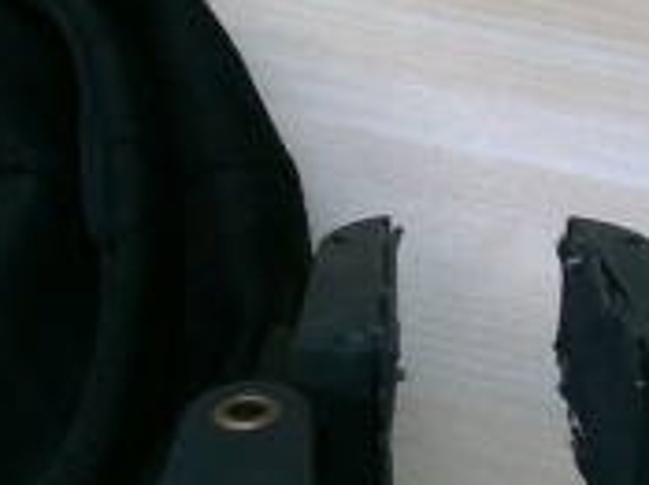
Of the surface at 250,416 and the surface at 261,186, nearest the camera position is the surface at 250,416.
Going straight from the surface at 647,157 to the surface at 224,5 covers 11.7 cm.
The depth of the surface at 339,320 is 8.1 cm.
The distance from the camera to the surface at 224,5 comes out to 21.9 cm.
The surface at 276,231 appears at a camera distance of 13.1 cm.
